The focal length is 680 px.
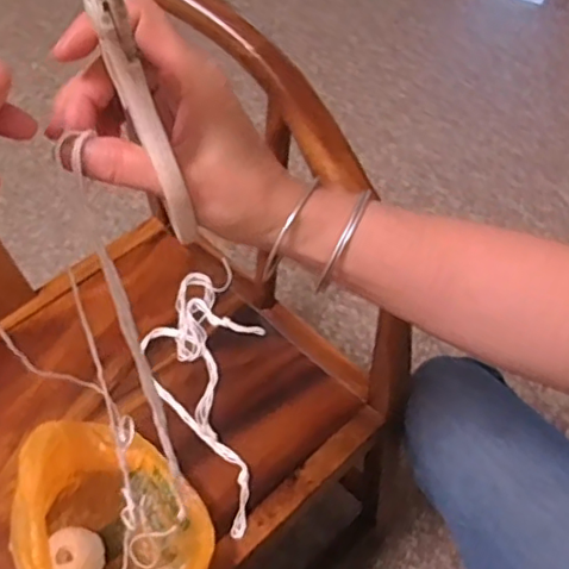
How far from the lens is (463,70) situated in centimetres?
169.4

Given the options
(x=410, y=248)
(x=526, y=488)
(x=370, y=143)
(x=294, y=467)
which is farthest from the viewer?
(x=370, y=143)

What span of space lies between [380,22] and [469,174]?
631mm

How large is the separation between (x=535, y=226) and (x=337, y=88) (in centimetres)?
60.8

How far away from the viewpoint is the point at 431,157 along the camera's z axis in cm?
155.2

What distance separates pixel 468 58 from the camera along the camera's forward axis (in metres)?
1.712

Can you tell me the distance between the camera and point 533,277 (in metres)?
0.353

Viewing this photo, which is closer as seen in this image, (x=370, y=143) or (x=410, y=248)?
(x=410, y=248)

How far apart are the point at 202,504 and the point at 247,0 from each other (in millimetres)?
1653

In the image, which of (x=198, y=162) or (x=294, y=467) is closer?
(x=198, y=162)

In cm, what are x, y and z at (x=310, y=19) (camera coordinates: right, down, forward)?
(7.2, -73.6, 189.0)

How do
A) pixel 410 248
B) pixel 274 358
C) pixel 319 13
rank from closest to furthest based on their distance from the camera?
pixel 410 248
pixel 274 358
pixel 319 13

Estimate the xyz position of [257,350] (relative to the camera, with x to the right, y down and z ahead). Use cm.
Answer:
(-3.0, 7.5, 78.0)

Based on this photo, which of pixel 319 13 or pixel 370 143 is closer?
pixel 370 143

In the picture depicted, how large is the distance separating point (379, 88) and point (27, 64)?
3.344ft

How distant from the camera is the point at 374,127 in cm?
161.7

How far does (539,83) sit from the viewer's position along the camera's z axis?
1629 mm

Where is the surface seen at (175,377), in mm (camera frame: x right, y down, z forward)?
(-120, 103, 759)

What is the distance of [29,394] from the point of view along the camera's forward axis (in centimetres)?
77.3

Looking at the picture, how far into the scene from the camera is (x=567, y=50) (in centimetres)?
169.6

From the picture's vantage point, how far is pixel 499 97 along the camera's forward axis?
1.624 meters

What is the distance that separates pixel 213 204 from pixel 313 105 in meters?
0.299

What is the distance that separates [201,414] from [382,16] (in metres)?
1.501
